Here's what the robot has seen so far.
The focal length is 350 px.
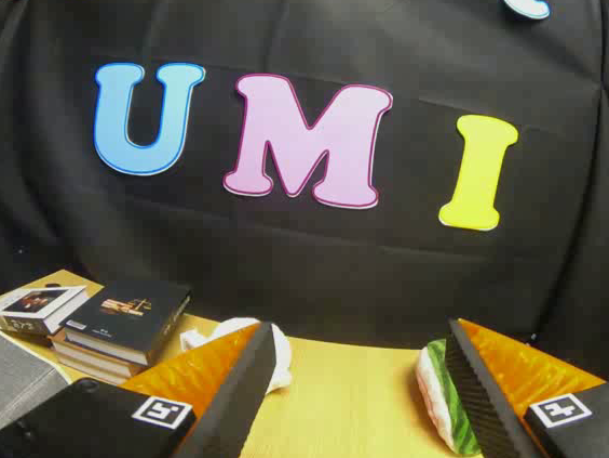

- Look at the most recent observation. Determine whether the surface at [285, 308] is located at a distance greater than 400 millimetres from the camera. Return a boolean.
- true
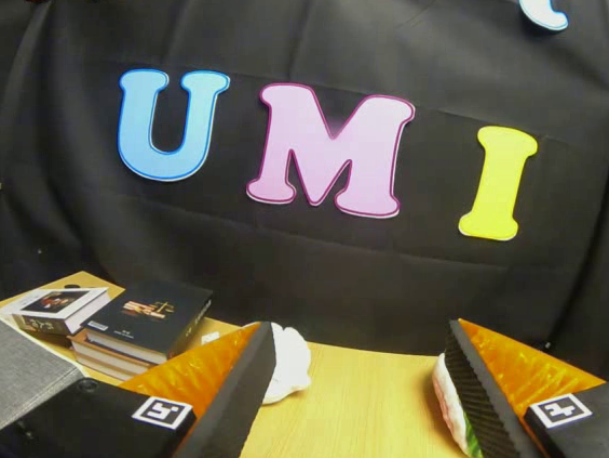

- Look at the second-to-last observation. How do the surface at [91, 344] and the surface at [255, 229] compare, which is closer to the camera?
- the surface at [91, 344]
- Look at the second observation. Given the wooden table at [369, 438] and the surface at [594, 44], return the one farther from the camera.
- the surface at [594, 44]
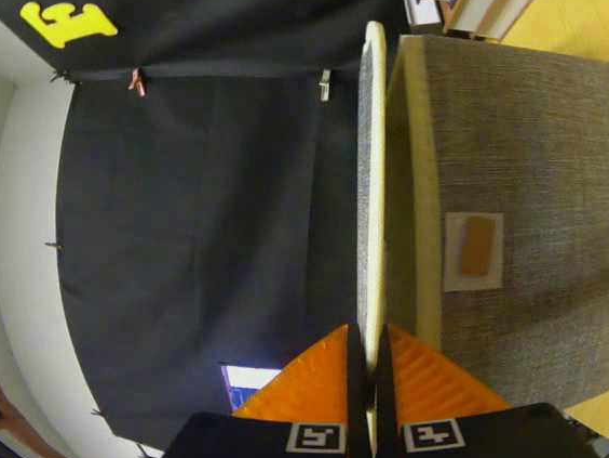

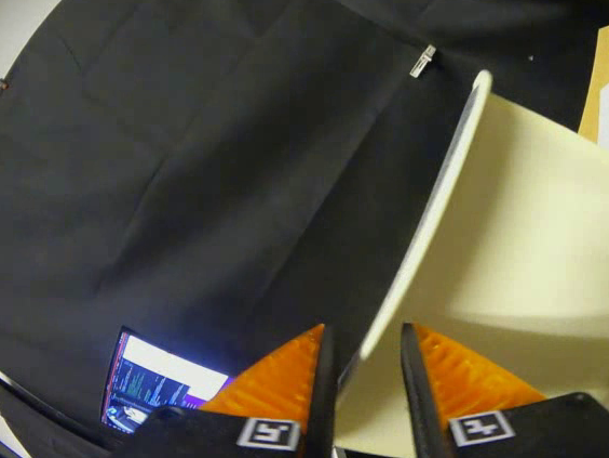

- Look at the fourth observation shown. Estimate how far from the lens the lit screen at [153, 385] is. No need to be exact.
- about 685 millimetres
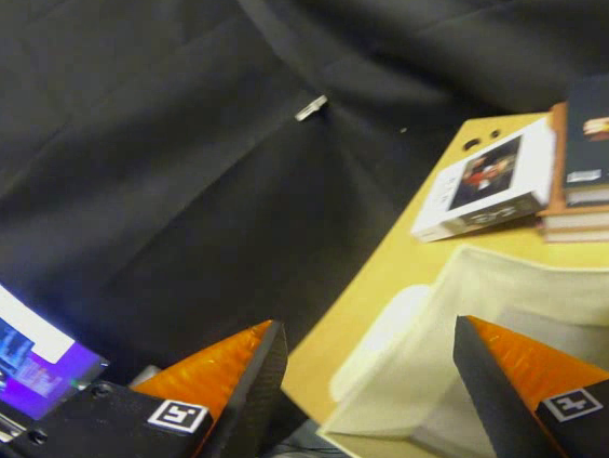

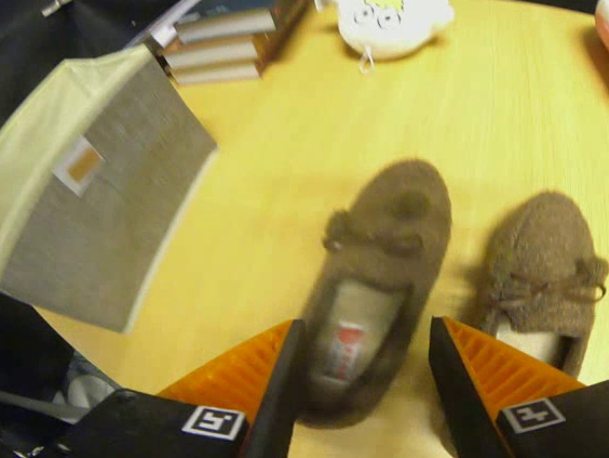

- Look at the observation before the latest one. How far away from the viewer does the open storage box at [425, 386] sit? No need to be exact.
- about 326 millimetres
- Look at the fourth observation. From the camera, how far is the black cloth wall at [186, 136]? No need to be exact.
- about 810 millimetres
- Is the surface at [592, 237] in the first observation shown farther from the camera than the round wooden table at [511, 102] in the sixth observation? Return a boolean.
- true
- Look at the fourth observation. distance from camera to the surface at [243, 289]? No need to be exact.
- about 828 millimetres
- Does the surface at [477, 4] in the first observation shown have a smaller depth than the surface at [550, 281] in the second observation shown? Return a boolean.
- true
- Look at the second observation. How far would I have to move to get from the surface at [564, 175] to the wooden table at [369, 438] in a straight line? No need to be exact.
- about 876 millimetres
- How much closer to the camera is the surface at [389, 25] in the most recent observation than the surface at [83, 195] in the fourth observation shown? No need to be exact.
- 463 millimetres
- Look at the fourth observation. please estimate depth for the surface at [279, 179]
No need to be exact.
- about 821 millimetres
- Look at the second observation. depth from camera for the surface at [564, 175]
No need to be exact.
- about 767 millimetres
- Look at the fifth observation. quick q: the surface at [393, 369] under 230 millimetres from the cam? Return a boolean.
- false
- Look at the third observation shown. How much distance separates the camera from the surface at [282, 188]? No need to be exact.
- about 1115 millimetres
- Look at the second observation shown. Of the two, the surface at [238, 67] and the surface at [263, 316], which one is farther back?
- the surface at [263, 316]
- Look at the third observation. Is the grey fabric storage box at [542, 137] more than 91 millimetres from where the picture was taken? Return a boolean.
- true
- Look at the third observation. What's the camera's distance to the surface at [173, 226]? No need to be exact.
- about 1185 millimetres
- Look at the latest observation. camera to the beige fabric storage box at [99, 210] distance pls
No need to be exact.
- about 288 millimetres
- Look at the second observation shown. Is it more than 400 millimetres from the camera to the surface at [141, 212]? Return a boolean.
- true
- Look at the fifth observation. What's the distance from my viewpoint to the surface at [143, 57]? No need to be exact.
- about 822 millimetres
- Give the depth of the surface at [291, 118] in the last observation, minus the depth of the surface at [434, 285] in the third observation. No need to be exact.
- 256 millimetres
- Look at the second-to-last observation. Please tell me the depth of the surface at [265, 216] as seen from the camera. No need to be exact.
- about 996 millimetres
